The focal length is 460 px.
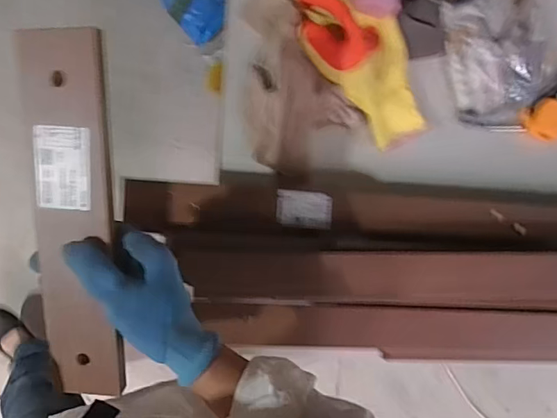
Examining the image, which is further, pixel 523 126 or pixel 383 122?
pixel 523 126

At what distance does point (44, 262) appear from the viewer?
33.1cm

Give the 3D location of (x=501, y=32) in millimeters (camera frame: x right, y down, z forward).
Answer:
(281, -225, 670)

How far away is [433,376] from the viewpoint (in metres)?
1.55

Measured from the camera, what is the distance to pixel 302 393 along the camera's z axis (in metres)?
0.36

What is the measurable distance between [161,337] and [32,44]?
22.8 centimetres

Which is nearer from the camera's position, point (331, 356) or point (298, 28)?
point (298, 28)

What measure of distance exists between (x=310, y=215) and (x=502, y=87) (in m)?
0.34

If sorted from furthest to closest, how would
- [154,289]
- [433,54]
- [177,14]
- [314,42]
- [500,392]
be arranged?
[500,392], [177,14], [433,54], [314,42], [154,289]

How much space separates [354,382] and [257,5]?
1201 mm

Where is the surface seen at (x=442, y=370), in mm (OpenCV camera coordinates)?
(530, 542, 1585)

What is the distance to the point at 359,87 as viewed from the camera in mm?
614

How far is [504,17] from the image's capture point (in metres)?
0.68

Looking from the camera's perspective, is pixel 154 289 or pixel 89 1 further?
pixel 89 1

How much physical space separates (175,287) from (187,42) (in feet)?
4.25

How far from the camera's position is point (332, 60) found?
0.61 m

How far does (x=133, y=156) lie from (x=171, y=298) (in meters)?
1.21

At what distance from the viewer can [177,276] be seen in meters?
0.35

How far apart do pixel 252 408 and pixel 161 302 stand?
10.5cm

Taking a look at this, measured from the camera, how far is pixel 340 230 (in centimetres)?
59.6

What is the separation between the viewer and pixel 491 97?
700 mm

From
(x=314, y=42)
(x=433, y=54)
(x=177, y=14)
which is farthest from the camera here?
(x=177, y=14)

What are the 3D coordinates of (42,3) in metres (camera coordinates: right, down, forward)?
(-0.775, -0.667, 1.440)
